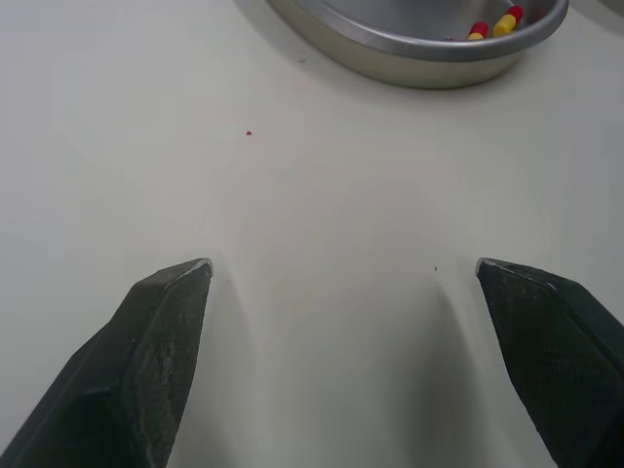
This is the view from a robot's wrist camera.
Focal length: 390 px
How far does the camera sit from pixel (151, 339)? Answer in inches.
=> 2.5 inches
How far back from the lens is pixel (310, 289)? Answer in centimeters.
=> 11.4 centimeters
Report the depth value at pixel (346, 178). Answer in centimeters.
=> 13.2 centimeters
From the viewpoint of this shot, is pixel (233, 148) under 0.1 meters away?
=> no
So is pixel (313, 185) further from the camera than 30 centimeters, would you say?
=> no
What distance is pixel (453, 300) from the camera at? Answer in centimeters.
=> 11.4 centimeters
